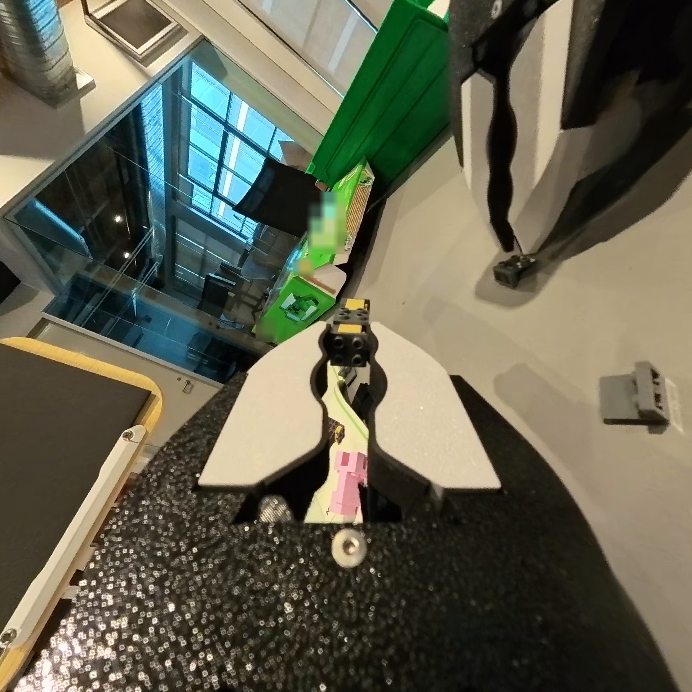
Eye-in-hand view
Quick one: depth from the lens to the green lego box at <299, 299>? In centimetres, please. 46.2 cm
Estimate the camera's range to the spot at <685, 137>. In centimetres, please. 12.3 cm
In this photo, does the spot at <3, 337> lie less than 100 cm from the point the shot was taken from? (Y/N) N
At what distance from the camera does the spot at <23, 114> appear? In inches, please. 86.5 in
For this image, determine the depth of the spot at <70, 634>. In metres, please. 0.043 m
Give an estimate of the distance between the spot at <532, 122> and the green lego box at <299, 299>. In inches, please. 14.6 in
